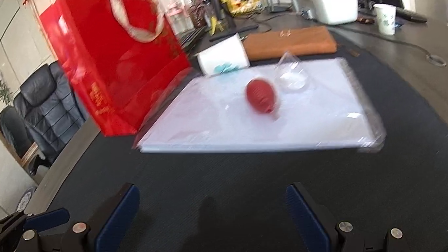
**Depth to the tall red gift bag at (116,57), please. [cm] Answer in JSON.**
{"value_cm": 29.4}

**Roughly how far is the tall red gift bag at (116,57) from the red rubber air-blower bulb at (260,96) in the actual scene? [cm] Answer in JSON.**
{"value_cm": 24.0}

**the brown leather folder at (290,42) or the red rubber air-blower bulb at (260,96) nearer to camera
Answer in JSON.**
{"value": "red rubber air-blower bulb"}

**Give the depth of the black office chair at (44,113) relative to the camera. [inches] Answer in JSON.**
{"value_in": 40.9}

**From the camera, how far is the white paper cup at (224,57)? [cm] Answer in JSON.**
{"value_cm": 35.4}

